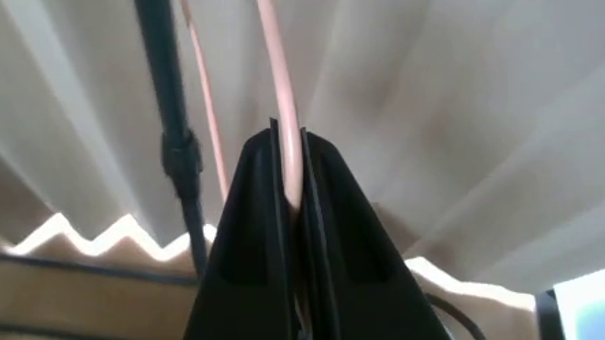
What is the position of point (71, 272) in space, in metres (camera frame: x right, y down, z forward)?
(-0.537, 0.239, 0.981)

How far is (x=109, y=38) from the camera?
504mm

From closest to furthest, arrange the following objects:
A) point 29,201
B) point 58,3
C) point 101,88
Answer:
point 58,3 < point 101,88 < point 29,201

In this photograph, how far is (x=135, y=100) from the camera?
624 millimetres

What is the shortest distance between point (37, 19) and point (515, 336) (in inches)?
47.37

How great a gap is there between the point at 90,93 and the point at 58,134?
11.9 centimetres

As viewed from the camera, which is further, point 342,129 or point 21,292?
point 21,292

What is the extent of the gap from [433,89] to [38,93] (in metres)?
0.532

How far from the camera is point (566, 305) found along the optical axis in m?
1.100

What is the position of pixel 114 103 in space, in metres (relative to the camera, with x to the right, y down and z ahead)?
(-0.275, -0.098, 0.619)

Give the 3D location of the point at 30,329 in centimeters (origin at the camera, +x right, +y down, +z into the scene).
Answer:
(-59.9, 35.4, 91.9)

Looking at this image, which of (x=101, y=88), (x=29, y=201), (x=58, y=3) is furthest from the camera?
(x=29, y=201)

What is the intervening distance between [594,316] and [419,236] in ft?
1.351

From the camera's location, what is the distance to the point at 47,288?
3.144ft

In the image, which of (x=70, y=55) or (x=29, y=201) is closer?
(x=70, y=55)

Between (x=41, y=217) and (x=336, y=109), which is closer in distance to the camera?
(x=336, y=109)

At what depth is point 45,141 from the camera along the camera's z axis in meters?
0.666

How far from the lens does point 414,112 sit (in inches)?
25.89

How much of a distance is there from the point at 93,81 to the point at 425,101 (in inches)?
18.02

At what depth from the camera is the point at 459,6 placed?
47.9cm

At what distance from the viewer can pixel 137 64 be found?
0.558 meters

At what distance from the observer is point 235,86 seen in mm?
582

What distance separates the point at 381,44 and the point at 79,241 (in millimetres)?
852
